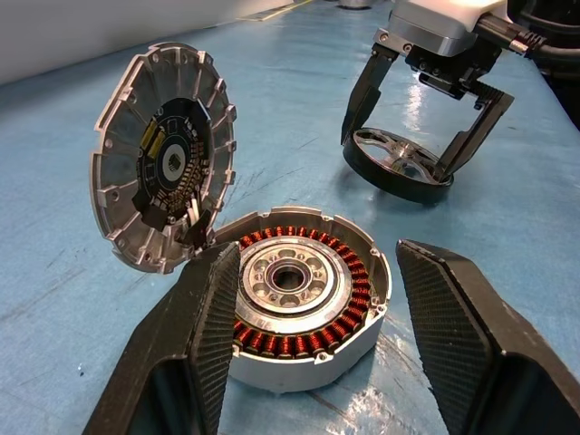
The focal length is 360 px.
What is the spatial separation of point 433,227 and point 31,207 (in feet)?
0.863

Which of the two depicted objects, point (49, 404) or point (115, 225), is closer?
point (115, 225)

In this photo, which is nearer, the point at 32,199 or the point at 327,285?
the point at 327,285

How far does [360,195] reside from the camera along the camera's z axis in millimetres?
251

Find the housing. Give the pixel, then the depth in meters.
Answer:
(299, 304), 0.140 meters

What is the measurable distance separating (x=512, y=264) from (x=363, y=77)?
15.2 centimetres

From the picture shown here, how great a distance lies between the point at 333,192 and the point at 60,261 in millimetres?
173

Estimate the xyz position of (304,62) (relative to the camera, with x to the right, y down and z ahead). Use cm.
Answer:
(2.1, -24.1, 53.9)

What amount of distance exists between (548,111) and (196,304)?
17.56 inches

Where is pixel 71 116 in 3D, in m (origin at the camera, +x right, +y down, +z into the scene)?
(-0.227, -0.109, 0.368)

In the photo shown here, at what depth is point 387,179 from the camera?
8.97 inches

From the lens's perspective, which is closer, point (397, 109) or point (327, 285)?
point (327, 285)

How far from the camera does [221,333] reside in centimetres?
8.0

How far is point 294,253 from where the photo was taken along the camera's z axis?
0.163 meters

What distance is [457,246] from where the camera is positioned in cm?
20.5

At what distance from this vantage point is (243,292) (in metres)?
0.145

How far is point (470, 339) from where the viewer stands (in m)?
0.066

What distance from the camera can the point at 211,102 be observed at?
0.462 feet
